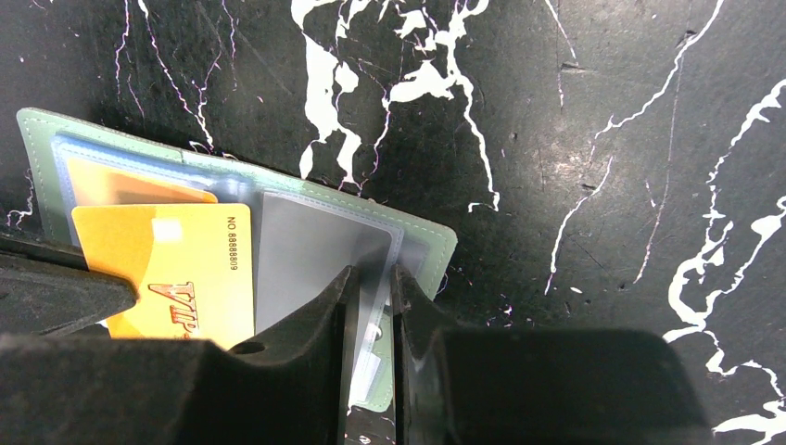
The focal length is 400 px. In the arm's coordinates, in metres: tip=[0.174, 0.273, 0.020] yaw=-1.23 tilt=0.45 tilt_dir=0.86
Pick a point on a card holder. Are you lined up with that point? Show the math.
Card holder: pixel (61, 138)
Going straight down, the gripper lands at: (374, 269)
Offset right in the image ≈ -0.114 m
Offset up in the image ≈ 0.046 m
Image right, in the arm's axes = (cos(yaw), sin(yaw)) = (cos(-1.23), sin(-1.23)) = (0.334, -0.942)
Image up, in the arm's axes = (-sin(yaw), cos(yaw)) = (0.942, 0.334)
Move = offset right · image right + offset up · image up = -0.114 · (0.334, -0.942) + 0.046 · (0.942, 0.334) = (0.005, 0.123) m
Goal = tip + move = (0.174, 0.273) + (0.005, 0.123) = (0.179, 0.396) m
Distance to move = √(0.005² + 0.123²) = 0.123 m
Lined up (within 0.02 m)? 0.123 ≥ 0.02, so no
